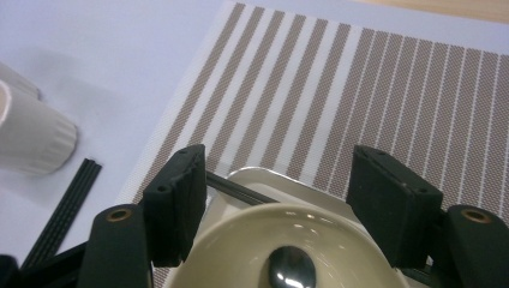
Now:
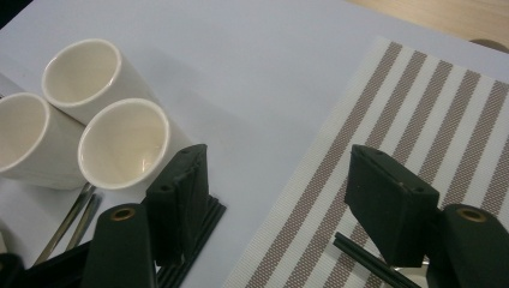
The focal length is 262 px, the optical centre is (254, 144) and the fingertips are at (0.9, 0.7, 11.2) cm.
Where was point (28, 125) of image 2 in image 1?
out of view
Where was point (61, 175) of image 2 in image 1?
out of view
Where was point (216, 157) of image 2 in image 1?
[92, 127]
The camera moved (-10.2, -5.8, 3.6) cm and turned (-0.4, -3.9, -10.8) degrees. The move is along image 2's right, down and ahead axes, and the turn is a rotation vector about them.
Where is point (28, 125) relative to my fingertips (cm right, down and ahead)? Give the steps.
Match in image 1: out of view, so can't triangulate
Depth ≈ 21.4 cm
Right of the camera ≈ -18.7 cm
Down from the camera ≈ -1.6 cm
Offset = (right, down, depth) - fingertips = (-18.7, -1.6, 21.4) - (0.9, 0.7, 11.2) = (-19.6, -2.3, 10.2) cm
Would closing now pinch that exact spot? no
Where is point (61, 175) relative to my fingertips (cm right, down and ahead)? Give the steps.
Match in image 1: out of view, so can't triangulate
Depth ≈ 20.5 cm
Right of the camera = (x - centre x) · depth / focal length = (61 - 254) · 20.5 / 262 = -15.1 cm
Down from the camera = (y - centre y) · depth / focal length = (175 - 144) · 20.5 / 262 = 2.4 cm
Offset = (right, down, depth) - fingertips = (-15.1, 2.4, 20.5) - (0.9, 0.7, 11.2) = (-16.0, 1.7, 9.3) cm
Would closing now pinch that exact spot? no
